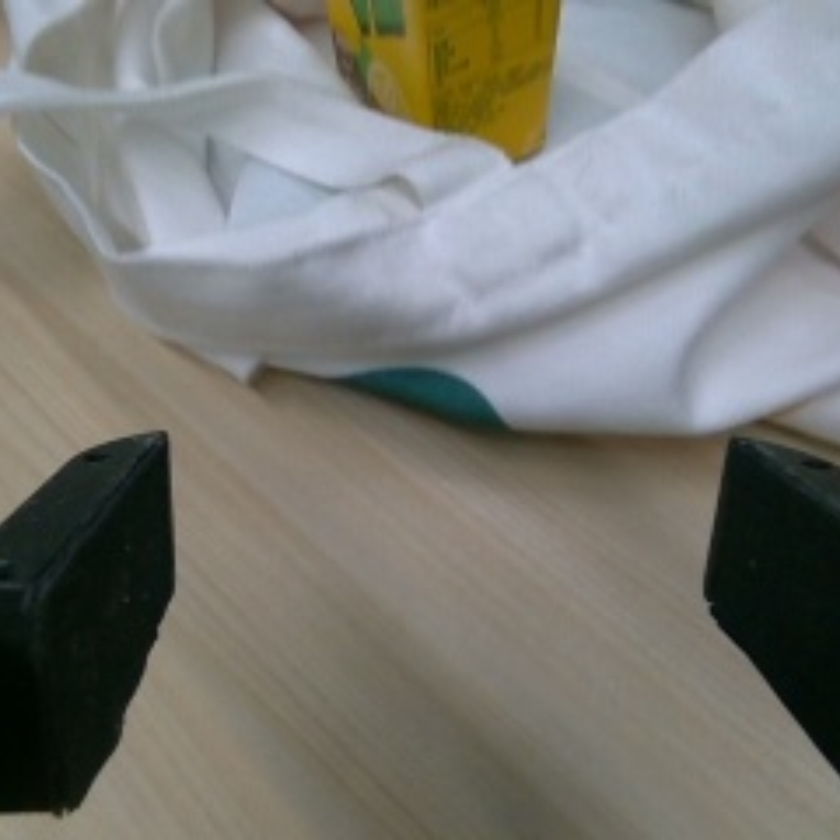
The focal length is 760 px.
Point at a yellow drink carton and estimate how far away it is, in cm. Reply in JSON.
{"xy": [442, 61], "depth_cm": 18.6}
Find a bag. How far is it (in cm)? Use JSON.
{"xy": [610, 288], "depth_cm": 16.3}
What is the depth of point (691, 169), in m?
0.16
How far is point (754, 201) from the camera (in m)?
0.15
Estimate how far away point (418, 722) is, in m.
0.15
